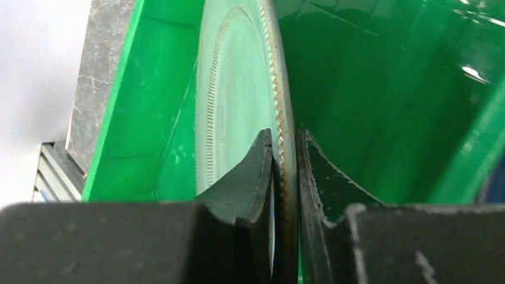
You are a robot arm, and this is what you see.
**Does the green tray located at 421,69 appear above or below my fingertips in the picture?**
above

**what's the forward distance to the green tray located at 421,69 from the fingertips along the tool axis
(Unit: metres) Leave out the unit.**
0.052

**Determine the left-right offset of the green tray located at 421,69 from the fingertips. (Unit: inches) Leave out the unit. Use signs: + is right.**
+2.8

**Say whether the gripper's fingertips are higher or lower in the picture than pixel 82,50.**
lower

